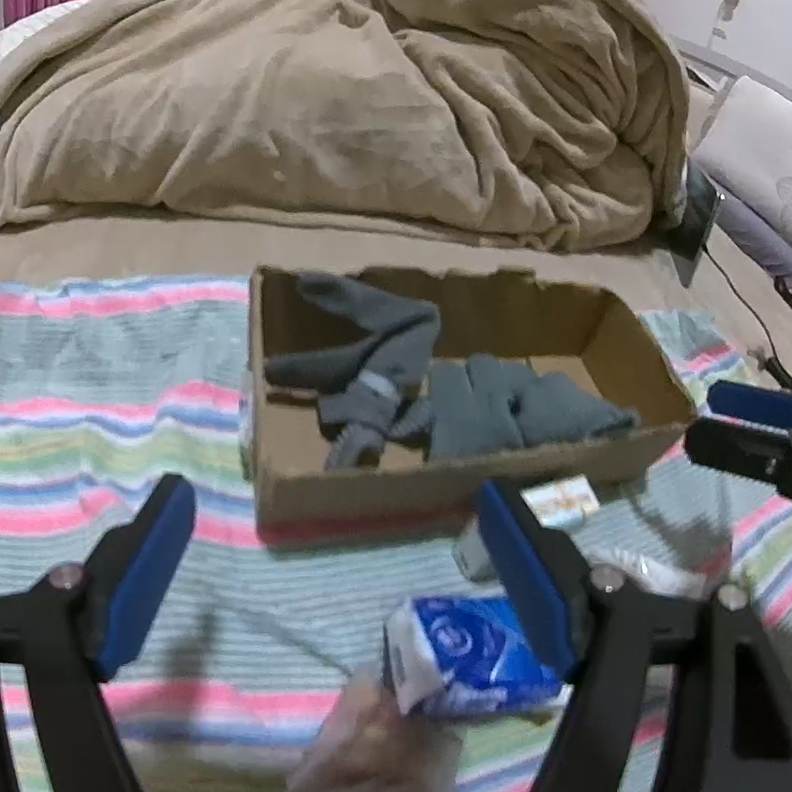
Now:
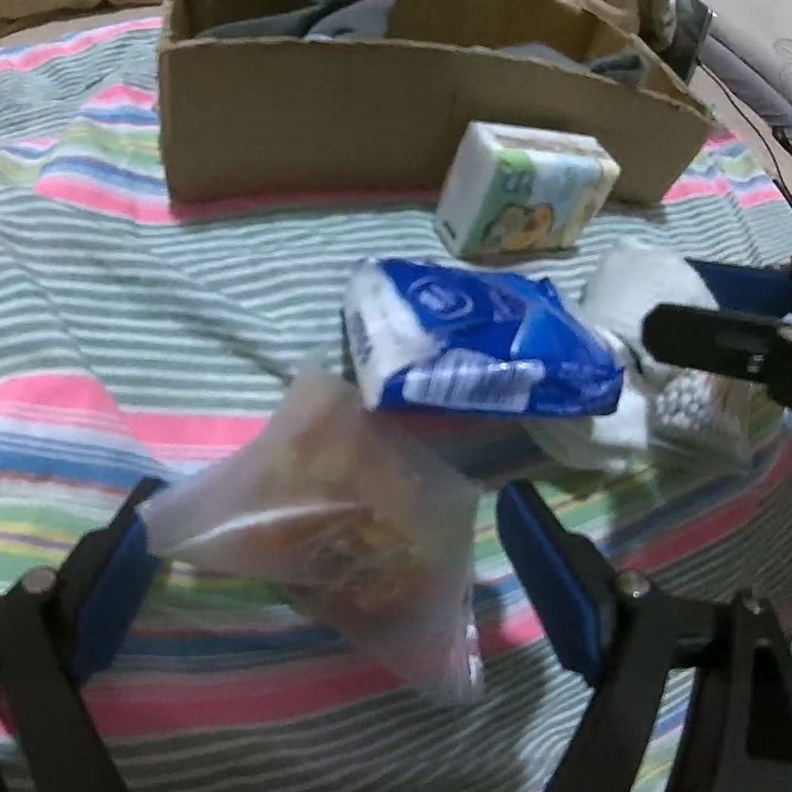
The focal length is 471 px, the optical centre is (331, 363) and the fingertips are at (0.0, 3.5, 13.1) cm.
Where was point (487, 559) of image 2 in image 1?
[467, 768]
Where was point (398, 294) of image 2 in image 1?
[424, 634]
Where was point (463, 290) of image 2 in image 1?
[466, 628]
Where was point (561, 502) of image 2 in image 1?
[524, 727]
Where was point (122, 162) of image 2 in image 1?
[214, 481]
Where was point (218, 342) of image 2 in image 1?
[300, 648]
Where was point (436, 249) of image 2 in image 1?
[454, 575]
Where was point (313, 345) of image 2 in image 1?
[365, 652]
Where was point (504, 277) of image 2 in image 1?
[498, 605]
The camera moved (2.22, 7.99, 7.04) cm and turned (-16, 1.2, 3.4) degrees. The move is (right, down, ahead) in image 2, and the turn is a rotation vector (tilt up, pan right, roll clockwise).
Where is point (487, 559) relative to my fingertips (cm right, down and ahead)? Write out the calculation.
Same point in image 1: (467, 768)
Lens distortion: too large to triangulate
Depth by eye: about 13.9 cm
Right of the camera: about 5.1 cm
Down from the camera: about 6.4 cm
Offset = (right, down, depth) - fingertips = (5.1, 6.4, 13.9) - (0.0, 3.5, 13.1) = (5.1, 2.9, 0.8) cm
Is that point where the fingertips would close? no
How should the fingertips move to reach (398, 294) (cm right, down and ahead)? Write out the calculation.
Same point in image 1: (424, 634)
Lens distortion: too large to triangulate
Depth by eye: about 12.8 cm
Right of the camera = (x - centre x) * depth / focal length = (398 - 331) * 12.8 / 471 = 1.8 cm
Down from the camera = (y - centre y) * depth / focal length = (294 - 363) * 12.8 / 471 = -1.9 cm
Offset = (right, down, depth) - fingertips = (1.8, -1.9, 12.8) - (0.0, 3.5, 13.1) = (1.8, -5.4, -0.3) cm
Is that point where the fingertips would close? no
